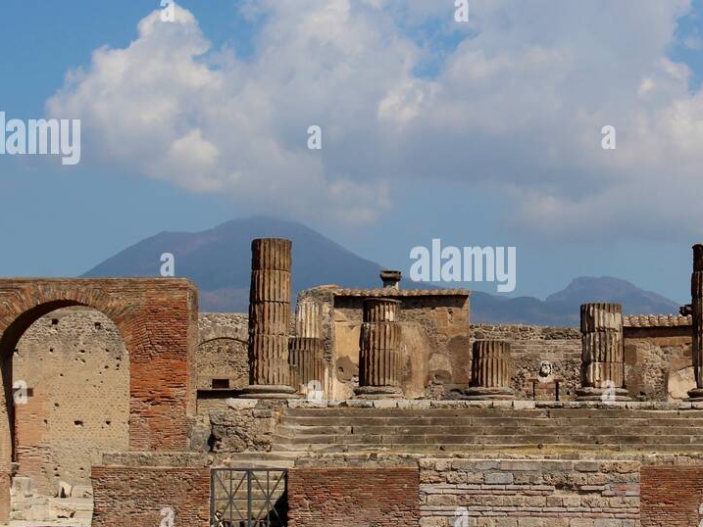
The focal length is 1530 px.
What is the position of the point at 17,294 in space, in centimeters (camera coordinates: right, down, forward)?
(-571, 54, 2664)

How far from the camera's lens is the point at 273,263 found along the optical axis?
100 feet

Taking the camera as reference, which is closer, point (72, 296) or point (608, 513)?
point (608, 513)

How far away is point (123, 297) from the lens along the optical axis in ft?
87.4

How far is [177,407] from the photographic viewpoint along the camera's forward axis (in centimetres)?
2641

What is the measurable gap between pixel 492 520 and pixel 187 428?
53.1ft

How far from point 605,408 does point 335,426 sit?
469 cm

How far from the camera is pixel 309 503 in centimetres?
2144

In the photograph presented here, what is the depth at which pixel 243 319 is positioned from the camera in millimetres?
44470

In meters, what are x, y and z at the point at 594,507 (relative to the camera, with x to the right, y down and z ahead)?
(1.76, 1.78, 10.95)

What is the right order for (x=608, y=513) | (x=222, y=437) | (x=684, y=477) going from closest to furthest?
(x=608, y=513) → (x=684, y=477) → (x=222, y=437)

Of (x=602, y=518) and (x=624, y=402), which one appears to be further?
(x=624, y=402)

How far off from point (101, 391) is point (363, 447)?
15843mm

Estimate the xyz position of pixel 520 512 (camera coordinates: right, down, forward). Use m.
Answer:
(1.22, 1.81, 10.99)

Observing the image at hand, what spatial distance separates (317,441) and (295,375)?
10.2m

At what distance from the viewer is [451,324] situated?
4210 cm

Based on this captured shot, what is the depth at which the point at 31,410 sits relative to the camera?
39534 mm

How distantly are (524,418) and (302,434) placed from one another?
12.3ft

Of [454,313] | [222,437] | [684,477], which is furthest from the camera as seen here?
[454,313]

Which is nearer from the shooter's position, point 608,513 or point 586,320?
point 608,513

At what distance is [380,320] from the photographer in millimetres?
32112

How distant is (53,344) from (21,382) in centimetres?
125

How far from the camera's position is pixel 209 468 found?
71.4 ft
